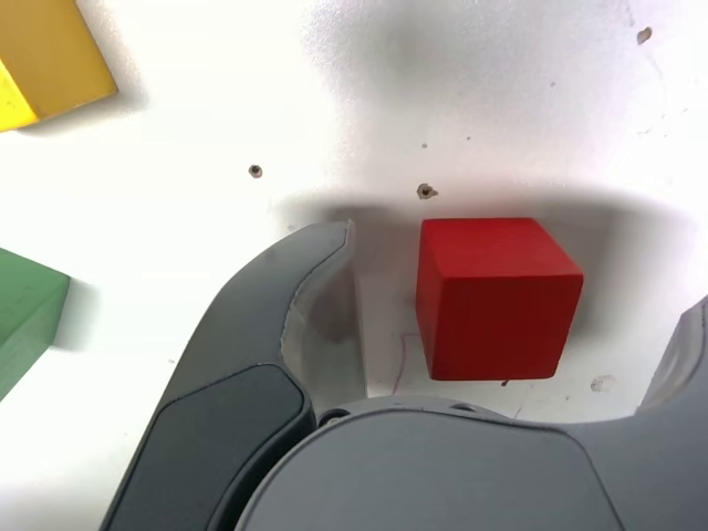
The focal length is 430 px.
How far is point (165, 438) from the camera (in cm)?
6.5
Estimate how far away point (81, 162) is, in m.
0.141
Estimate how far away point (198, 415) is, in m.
0.068
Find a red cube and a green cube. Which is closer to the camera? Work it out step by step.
Red cube: at (500, 287), depth ≈ 11.9 cm
Green cube: at (33, 290), depth ≈ 15.0 cm
Depths: 11.9 < 15.0
Closer: red cube
